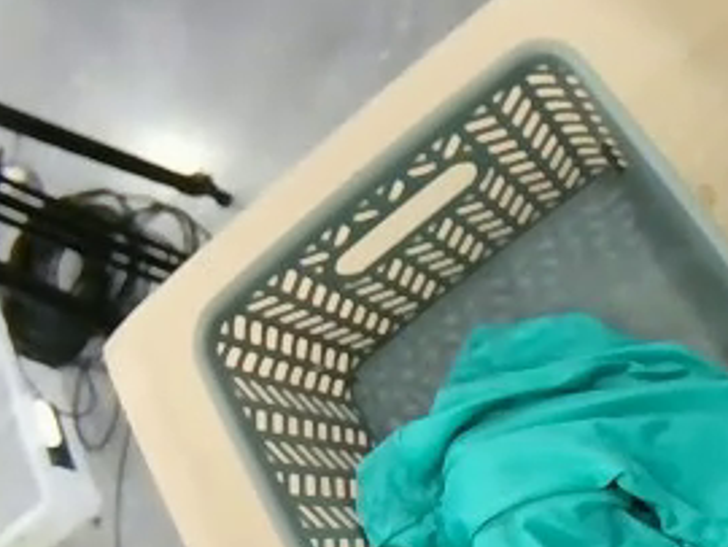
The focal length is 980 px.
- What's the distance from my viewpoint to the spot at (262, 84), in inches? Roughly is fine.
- I'd say 73 inches.
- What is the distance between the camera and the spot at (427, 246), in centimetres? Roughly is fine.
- It's about 50 centimetres away.
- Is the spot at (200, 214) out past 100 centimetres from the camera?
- Yes
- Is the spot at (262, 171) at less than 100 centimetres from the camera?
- No
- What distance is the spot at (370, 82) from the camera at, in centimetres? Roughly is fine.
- I'd estimate 173 centimetres.
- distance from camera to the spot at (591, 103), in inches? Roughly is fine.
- 17 inches or so.
